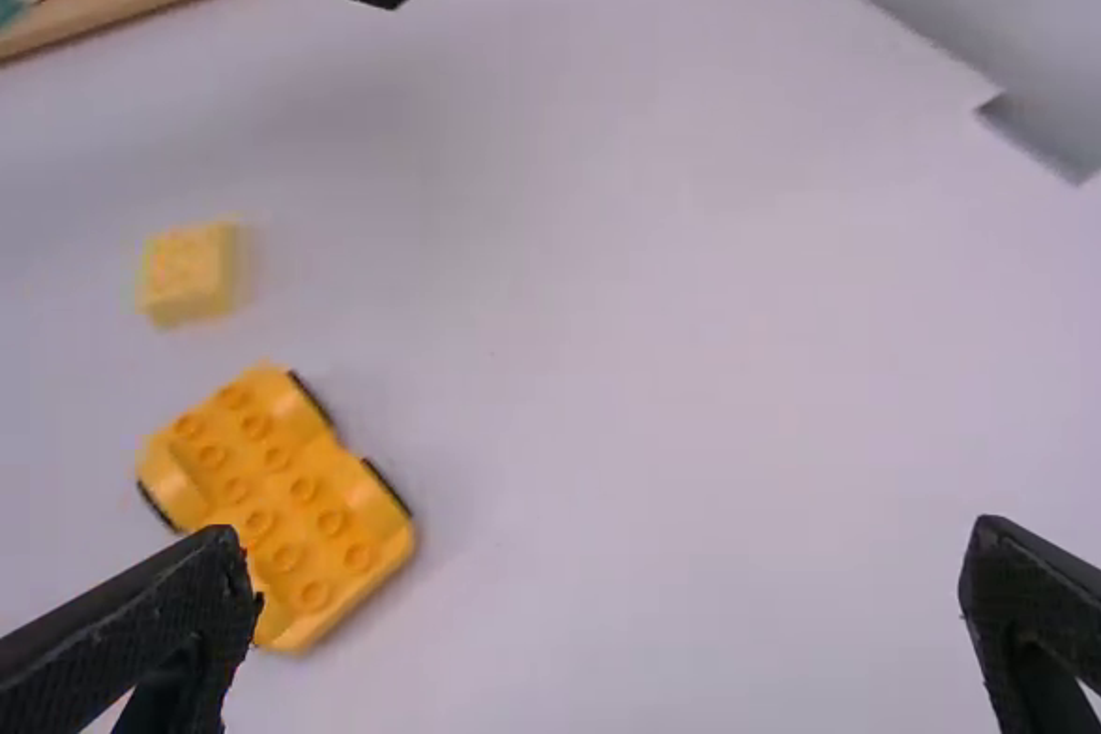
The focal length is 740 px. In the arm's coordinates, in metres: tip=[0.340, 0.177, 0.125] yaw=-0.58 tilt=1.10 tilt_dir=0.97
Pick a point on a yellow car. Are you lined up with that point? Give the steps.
Yellow car: at (255, 461)
Going straight down, the gripper lands at: (593, 725)
Offset right in the image ~ -0.116 m
Offset up in the image ~ 0.076 m
Image right, in the arm's axes = (cos(yaw), sin(yaw)) = (cos(-0.58), sin(-0.58)) = (0.836, -0.548)
Image up, in the arm's axes = (-sin(yaw), cos(yaw)) = (0.548, 0.836)
Move = offset right * image right + offset up * image up = -0.116 * (0.836, -0.548) + 0.076 * (0.548, 0.836) = (-0.055, 0.127) m
Goal = tip + move = (0.340, 0.177) + (-0.055, 0.127) = (0.285, 0.304) m
Distance to move = sqrt((-0.055)**2 + 0.127**2) = 0.138 m
Lined up (within 0.02 m)? 0.138 >= 0.02, so no
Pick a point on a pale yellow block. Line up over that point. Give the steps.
Pale yellow block: at (190, 264)
Going straight down, the gripper lands at: (593, 725)
Offset right in the image ~ -0.167 m
Offset up in the image ~ 0.161 m
Image right, in the arm's axes = (cos(yaw), sin(yaw)) = (cos(-0.58), sin(-0.58)) = (0.836, -0.548)
Image up, in the arm's axes = (-sin(yaw), cos(yaw)) = (0.548, 0.836)
Move = offset right * image right + offset up * image up = -0.167 * (0.836, -0.548) + 0.161 * (0.548, 0.836) = (-0.051, 0.226) m
Goal = tip + move = (0.340, 0.177) + (-0.051, 0.226) = (0.289, 0.403) m
Distance to move = sqrt((-0.051)**2 + 0.226**2) = 0.232 m
Lined up to begin with (within 0.02 m)? 0.232 >= 0.02, so no
